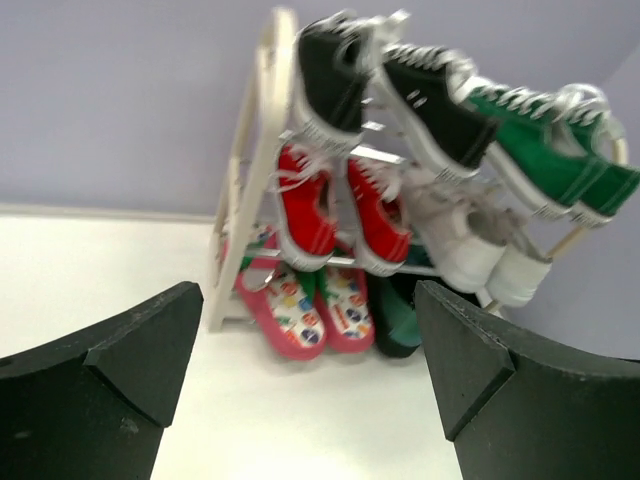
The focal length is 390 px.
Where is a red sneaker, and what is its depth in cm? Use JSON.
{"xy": [383, 235], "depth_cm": 47.1}
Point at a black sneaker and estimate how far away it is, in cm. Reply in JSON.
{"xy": [418, 80], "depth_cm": 40.8}
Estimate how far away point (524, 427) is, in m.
0.072
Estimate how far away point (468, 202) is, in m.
0.554
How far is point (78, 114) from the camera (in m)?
0.526
